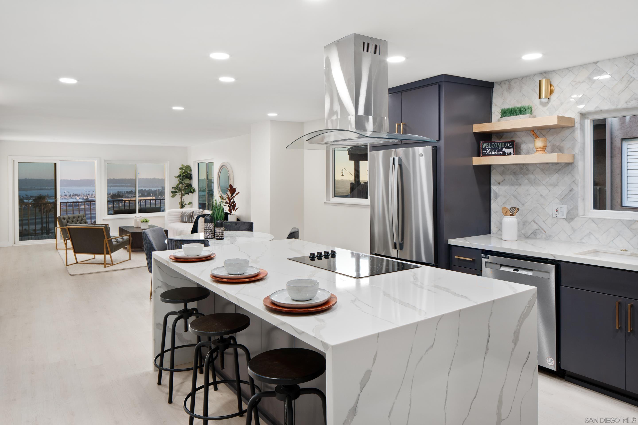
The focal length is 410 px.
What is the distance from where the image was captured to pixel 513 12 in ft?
7.68

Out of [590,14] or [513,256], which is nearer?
[590,14]

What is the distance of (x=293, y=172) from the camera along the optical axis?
22.1 ft

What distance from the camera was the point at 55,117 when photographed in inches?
234

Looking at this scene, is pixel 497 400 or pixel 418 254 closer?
pixel 497 400

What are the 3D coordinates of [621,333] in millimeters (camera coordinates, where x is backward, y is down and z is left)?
(-2684, 787, -1972)

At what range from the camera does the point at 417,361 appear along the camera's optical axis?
1.49m

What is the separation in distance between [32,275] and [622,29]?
773cm

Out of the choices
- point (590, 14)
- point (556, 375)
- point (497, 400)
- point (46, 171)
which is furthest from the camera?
point (46, 171)

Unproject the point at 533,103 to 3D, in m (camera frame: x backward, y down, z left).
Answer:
(-3.71, -0.98, -1.93)

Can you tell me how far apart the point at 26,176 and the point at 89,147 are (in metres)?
1.47

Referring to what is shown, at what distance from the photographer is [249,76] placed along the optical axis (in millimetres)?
3766

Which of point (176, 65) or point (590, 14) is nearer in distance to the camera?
point (590, 14)

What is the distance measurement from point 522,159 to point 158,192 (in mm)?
9735

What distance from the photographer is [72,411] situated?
257cm

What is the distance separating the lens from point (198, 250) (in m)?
2.76

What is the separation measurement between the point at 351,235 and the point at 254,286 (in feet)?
13.1

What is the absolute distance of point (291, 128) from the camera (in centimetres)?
668

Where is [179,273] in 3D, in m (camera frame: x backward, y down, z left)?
(-3.16, 0.47, 1.07)

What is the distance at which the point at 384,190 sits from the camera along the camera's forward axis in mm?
4105

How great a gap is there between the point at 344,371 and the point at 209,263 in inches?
62.2

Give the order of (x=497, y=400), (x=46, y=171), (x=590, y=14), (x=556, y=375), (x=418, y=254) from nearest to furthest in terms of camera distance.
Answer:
(x=497, y=400)
(x=590, y=14)
(x=556, y=375)
(x=418, y=254)
(x=46, y=171)

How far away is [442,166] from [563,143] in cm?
101
